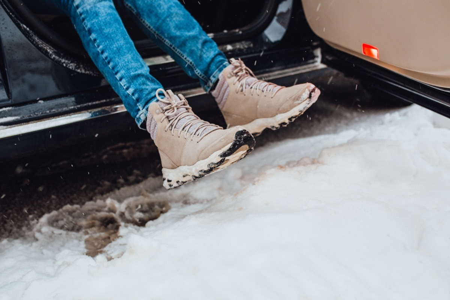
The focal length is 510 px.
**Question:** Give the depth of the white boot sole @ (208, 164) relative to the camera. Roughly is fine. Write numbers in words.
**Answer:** Four feet.

